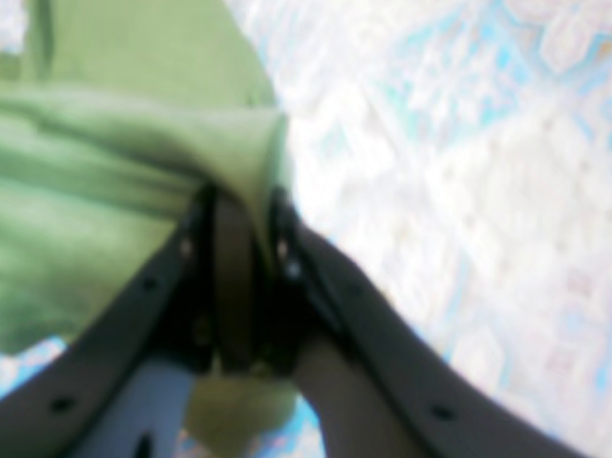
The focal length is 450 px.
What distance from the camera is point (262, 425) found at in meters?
0.27

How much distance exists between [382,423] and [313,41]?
31.5cm

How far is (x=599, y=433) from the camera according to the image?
0.867 feet

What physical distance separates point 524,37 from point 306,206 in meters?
0.18

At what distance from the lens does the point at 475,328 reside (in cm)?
28.1

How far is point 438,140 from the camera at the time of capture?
31.0cm

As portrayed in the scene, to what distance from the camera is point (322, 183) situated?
30.9cm

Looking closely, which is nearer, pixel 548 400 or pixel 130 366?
pixel 130 366

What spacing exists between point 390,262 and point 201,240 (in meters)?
0.21

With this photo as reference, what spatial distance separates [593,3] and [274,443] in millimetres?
347

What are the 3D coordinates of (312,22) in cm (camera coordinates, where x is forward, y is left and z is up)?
(33.7, -0.3, 14.9)

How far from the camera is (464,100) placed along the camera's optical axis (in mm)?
314

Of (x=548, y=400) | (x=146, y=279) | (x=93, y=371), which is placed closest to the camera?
(x=93, y=371)

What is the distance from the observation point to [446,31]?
32.7 cm

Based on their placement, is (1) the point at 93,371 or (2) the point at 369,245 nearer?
(1) the point at 93,371

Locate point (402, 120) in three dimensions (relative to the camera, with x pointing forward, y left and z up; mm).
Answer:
(314, -62, 72)

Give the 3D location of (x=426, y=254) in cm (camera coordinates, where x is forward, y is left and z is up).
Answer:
(29.3, -7.3, -1.6)

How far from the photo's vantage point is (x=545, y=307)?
28.1cm

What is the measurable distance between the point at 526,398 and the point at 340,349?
240mm

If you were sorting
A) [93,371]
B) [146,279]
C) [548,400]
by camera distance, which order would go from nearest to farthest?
[93,371] → [146,279] → [548,400]

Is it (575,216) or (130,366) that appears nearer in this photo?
(130,366)

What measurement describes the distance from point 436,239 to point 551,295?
71mm

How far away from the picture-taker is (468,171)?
303 millimetres
